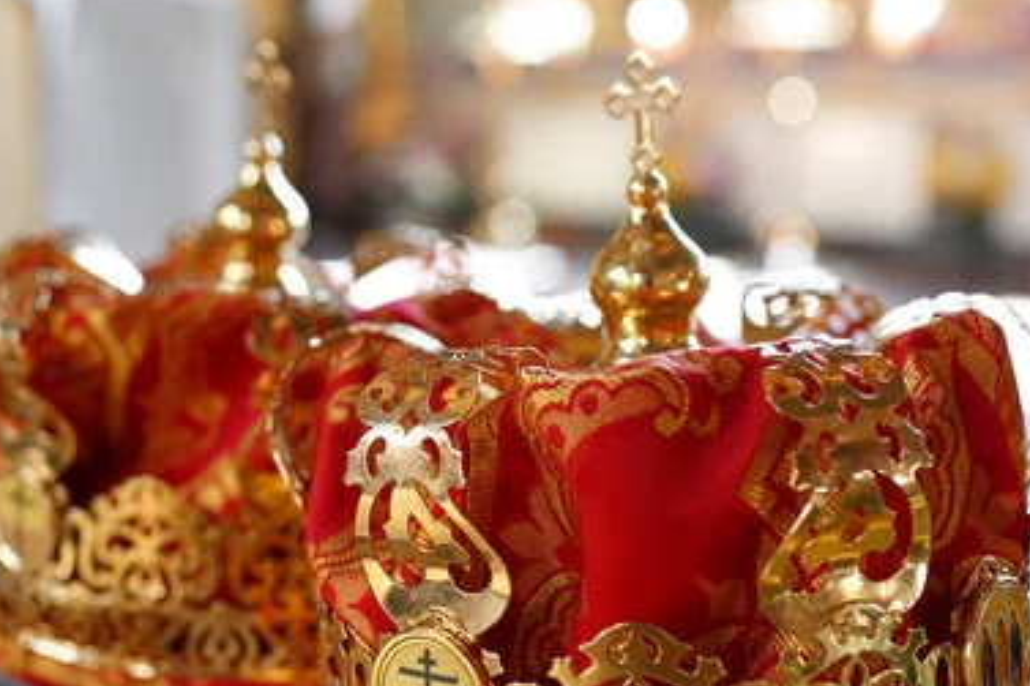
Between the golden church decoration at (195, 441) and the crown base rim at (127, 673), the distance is nine centimetres.
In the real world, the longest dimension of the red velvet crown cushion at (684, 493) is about twenty centimetres.
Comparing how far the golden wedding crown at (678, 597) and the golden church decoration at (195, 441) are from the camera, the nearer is the golden wedding crown.
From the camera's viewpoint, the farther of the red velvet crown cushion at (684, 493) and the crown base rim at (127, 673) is the crown base rim.
